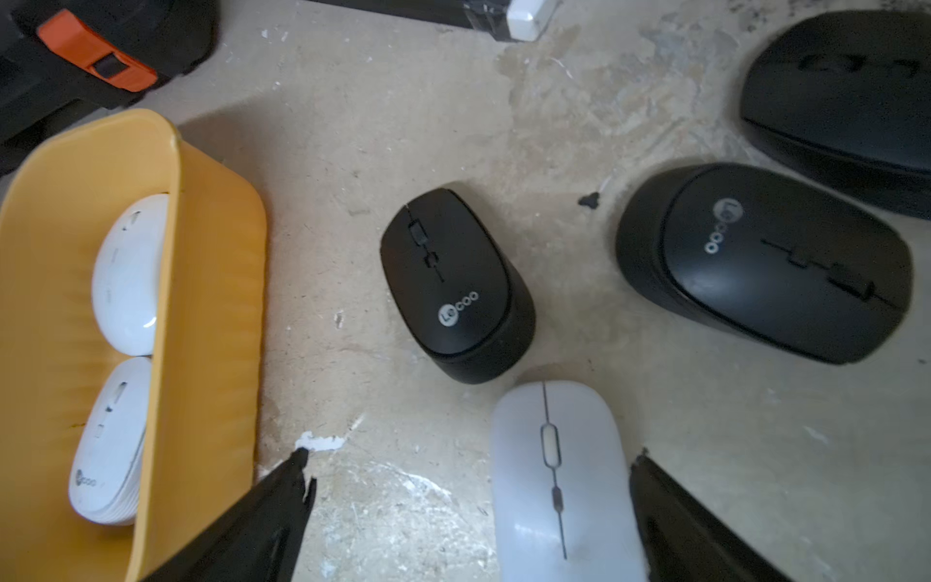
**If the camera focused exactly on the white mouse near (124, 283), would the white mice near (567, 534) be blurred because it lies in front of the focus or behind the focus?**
In front of the focus

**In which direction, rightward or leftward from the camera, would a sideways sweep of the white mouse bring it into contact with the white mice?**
Rightward

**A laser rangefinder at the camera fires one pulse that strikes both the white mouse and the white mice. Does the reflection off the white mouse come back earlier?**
No

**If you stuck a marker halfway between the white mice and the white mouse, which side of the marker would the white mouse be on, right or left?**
Left

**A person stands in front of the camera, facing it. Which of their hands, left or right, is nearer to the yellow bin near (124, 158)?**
Right

